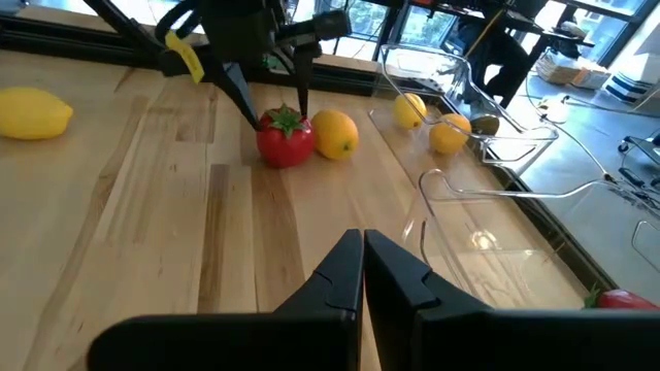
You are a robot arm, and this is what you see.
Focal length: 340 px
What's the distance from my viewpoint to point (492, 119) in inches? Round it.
23 inches
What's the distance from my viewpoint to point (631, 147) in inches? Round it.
130 inches
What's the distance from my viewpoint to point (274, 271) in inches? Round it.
12 inches
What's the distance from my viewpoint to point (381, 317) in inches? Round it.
3 inches
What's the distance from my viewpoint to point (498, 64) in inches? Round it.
112 inches
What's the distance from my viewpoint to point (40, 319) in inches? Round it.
9 inches
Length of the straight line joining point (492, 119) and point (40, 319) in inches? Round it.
25 inches
